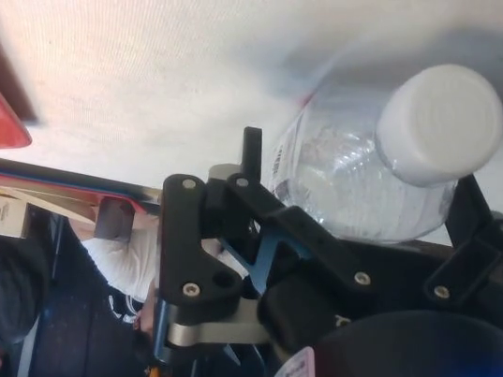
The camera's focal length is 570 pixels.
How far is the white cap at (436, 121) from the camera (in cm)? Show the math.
True span ≈ 3.4 cm
Edges: (409, 80), (471, 172)
Span in the image = √((471 - 409)² + (172 - 80)²) = 111 px
Depth = focal length × true span / span in the image = 570 × 3.4 / 111 = 17.5 cm
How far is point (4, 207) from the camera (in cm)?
138.4
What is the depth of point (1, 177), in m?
1.176
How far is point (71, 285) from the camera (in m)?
4.532
